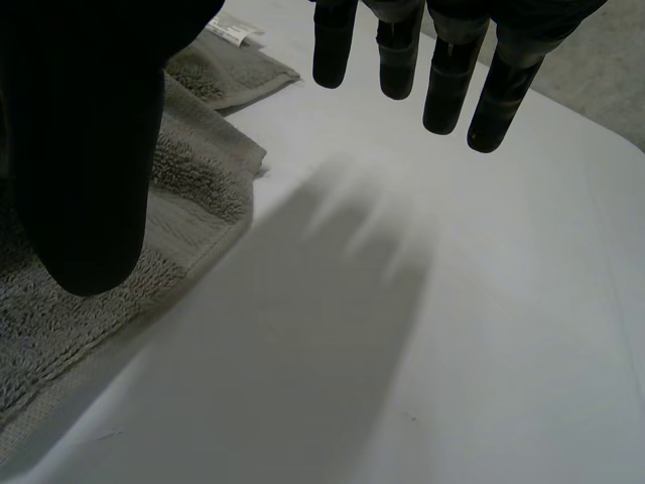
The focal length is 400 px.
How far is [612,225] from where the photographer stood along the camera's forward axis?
35.9 centimetres

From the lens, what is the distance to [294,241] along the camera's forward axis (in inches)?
7.95

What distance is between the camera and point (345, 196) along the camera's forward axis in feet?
0.80

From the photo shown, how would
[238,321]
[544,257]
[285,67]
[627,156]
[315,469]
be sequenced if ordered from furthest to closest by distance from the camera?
[627,156] > [285,67] > [544,257] > [238,321] > [315,469]

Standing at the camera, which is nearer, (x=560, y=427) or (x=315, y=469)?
(x=315, y=469)

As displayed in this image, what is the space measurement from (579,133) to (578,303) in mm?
397

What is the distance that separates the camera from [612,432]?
0.620 ft

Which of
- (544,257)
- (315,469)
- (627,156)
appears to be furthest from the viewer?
(627,156)

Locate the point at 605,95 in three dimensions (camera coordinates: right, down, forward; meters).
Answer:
(0.443, -0.222, 0.608)

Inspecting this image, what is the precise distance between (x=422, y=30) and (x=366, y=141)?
18.34 inches

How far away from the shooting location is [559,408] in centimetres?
18.7

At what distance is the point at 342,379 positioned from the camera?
0.16 meters

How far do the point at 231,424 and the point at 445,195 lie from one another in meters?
0.22

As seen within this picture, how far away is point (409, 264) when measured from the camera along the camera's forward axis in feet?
0.72

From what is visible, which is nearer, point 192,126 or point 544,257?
point 192,126

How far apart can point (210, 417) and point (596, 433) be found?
17.8cm

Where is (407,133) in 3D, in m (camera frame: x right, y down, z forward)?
(0.076, -0.090, 0.338)

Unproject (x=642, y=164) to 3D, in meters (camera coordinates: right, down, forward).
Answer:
(0.451, -0.103, 0.548)

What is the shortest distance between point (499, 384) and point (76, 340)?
0.574ft

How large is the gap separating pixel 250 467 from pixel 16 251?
0.11 metres

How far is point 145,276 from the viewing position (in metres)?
0.15

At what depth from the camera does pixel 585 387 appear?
202 mm

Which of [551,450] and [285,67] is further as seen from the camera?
[285,67]
